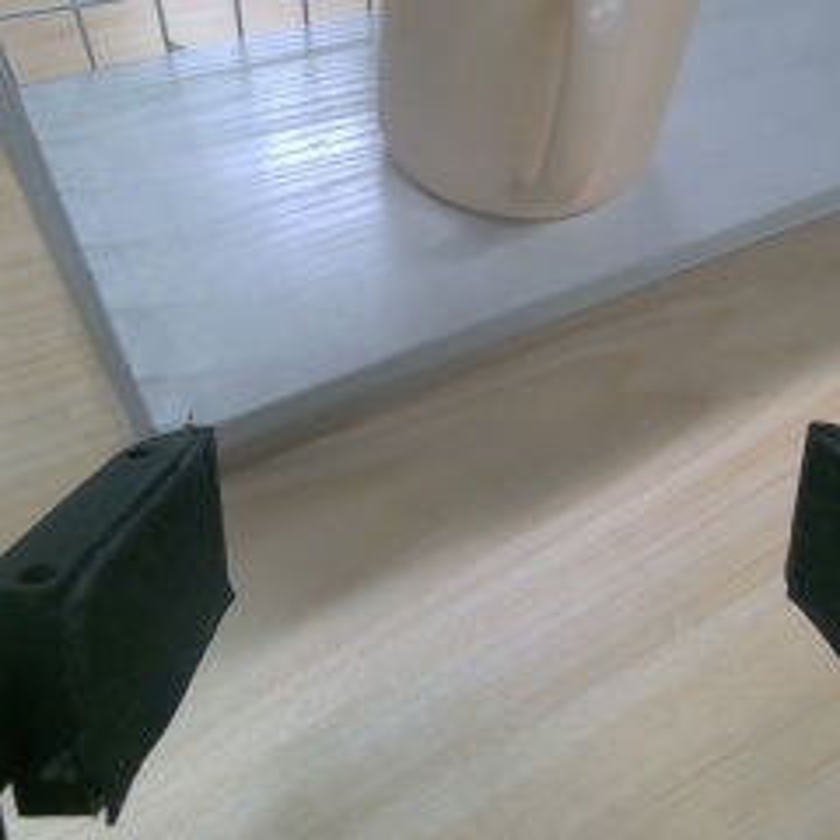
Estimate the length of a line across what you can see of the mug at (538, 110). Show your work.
True size ≈ 8.1 cm
Endpoints: (379, 110), (666, 110)
Size in pixels = 666 - 379 = 287 px
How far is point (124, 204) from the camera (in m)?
0.21
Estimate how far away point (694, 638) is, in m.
0.17
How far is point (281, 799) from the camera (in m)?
0.14
